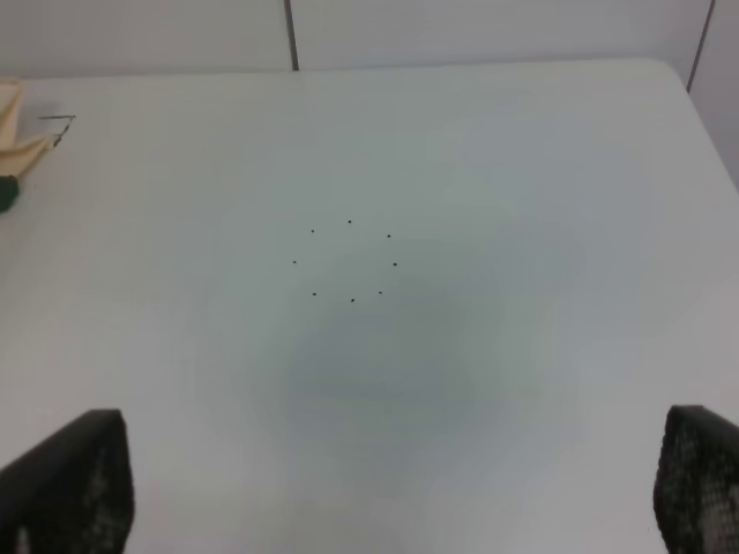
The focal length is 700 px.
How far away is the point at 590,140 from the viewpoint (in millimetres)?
610

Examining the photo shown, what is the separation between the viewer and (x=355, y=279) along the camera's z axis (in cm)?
50.8

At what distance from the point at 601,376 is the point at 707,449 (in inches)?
14.18

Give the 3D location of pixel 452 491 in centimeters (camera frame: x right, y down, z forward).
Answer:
(4.5, 12.0, 39.6)

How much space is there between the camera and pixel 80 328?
0.484 meters

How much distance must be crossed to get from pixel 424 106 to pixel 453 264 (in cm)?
20.2

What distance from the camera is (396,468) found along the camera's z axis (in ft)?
1.335

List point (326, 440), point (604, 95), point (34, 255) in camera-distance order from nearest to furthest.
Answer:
point (326, 440) < point (34, 255) < point (604, 95)

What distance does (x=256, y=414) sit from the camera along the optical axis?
43.4cm

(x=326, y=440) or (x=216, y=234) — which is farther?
(x=216, y=234)

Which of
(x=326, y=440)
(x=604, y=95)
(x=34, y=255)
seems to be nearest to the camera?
(x=326, y=440)

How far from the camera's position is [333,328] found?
1.569ft

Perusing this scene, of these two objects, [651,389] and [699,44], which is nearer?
[651,389]

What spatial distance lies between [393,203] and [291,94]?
7.26 inches

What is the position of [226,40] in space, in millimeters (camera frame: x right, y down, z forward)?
(-142, -232, 692)

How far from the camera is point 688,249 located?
520 mm

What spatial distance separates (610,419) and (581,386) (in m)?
0.027

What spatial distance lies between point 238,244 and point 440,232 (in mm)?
154

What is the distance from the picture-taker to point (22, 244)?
1.776 feet

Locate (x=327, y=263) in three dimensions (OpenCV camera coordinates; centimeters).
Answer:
(-3.3, -1.1, 51.9)

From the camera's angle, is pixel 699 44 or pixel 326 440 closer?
pixel 326 440

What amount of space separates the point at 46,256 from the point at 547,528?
400 millimetres

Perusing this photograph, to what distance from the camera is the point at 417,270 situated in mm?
512
